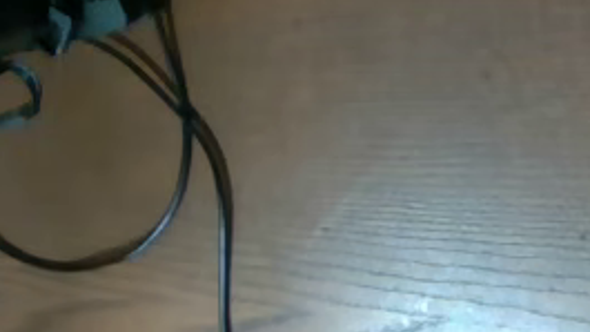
How much distance separates the camera from pixel column 156, row 150? Report lengths in cm. Tell me briefly.
=> 44 centimetres.
For this image, determine the depth of pixel column 41, row 76. Report lengths in cm. Tell me briefly.
=> Roughly 47 centimetres.
please estimate depth for pixel column 163, row 74
Report lengths in cm. Tell me briefly.
=> Roughly 43 centimetres.
Give me the range from the camera to pixel column 79, row 50. Report lengths in cm. Tell me briefly.
=> Depth: 45 centimetres.
does pixel column 290, row 277 exceed 20 centimetres in distance from the camera
=> Yes.
Please report the distance between the lens and pixel column 243, row 50. Report lengths in cm. Tell me briefly.
=> About 41 centimetres.
Estimate depth: pixel column 330, row 270. Report lengths in cm. Tell me briefly.
=> About 41 centimetres.
Compute the norm of the vector from pixel column 156, row 150 to pixel column 243, row 50. Report lengths in cm. Tell me briefly.
=> The distance is about 8 centimetres.
